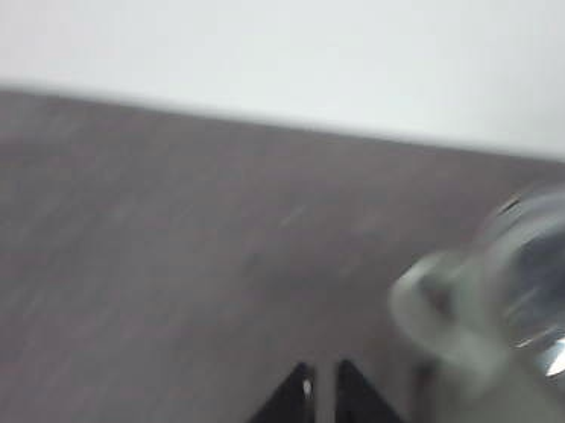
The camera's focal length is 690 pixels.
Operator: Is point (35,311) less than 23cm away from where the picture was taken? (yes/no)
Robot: No
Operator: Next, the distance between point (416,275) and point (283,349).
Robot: I'd say 15cm.
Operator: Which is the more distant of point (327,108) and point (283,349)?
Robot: Point (327,108).
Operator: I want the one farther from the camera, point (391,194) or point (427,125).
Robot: Point (427,125) is more distant.
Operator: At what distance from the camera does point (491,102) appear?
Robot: 76cm or so.
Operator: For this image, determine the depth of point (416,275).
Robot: That's 34cm.
